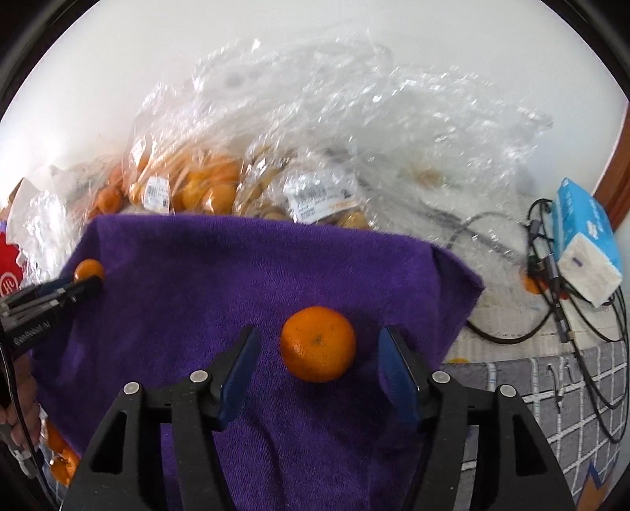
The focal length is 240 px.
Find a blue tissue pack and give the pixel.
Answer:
(587, 240)

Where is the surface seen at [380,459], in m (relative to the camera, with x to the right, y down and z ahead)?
(0.032, 0.102, 0.096)

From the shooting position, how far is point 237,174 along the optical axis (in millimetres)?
214

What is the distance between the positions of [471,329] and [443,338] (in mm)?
27

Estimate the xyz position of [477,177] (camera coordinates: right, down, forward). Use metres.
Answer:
(0.143, -0.082, 0.174)

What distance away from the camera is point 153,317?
0.153 meters

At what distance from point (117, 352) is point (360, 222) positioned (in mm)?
216

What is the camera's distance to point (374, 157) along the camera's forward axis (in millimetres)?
175

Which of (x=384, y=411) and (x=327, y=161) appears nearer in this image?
(x=384, y=411)

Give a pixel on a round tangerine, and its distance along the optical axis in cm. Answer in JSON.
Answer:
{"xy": [317, 344], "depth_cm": 11.3}

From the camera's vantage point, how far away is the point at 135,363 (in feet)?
0.430

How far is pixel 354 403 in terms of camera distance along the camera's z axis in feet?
0.391

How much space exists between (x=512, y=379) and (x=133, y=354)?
27.2 cm

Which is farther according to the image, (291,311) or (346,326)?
(291,311)

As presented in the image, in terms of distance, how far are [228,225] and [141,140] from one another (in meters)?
0.200

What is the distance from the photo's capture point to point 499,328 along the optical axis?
139 millimetres

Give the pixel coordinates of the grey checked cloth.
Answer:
(571, 401)

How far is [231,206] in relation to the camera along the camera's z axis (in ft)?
0.678

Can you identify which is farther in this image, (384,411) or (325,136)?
(325,136)

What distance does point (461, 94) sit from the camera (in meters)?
0.121
